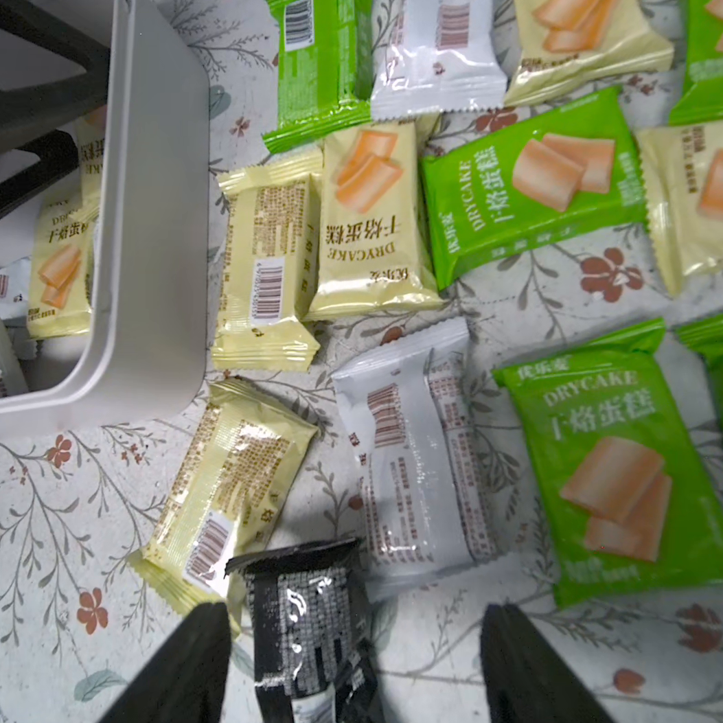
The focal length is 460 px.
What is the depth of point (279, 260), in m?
0.19
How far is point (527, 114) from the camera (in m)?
0.18
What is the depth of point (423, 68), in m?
0.18
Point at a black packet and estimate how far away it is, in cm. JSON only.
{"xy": [313, 654], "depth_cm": 14.3}
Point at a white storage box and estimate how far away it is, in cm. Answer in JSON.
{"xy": [125, 371], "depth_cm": 17.3}
